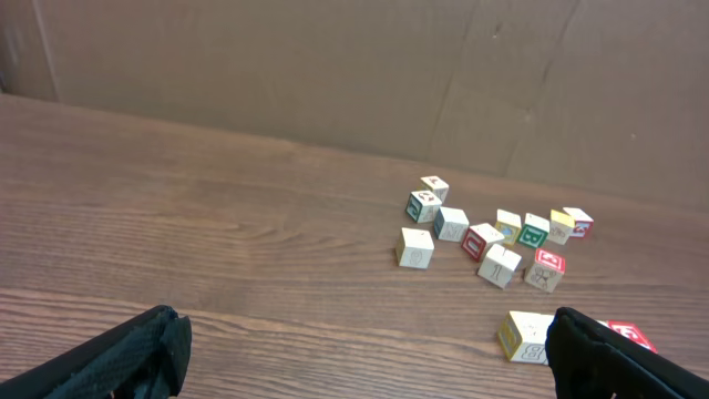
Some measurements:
how far is the hand from the animal cube at (414, 245) at the finger tips
[A] 27 centimetres [B] 43 centimetres [C] 17 centimetres
Answer:
A
Determine if the end effector, advanced 50 centimetres along its pointing direction, would still be short of the line-drawing cube at (451, 223).
[A] No [B] Yes
Answer:
A
Which way is the line-drawing cube at (451, 223) from the fingertips, left or right, and how far?
[A] left: 11 centimetres [B] right: 11 centimetres
Answer:
B
Does aligning the hand with the red-faced cube at (483, 236) involve moving right?
[A] Yes [B] No
Answer:
A
In the direction the gripper is pointing, how far off is the red-faced cube at (483, 236)?
[A] 16 centimetres [B] 27 centimetres
Answer:
B
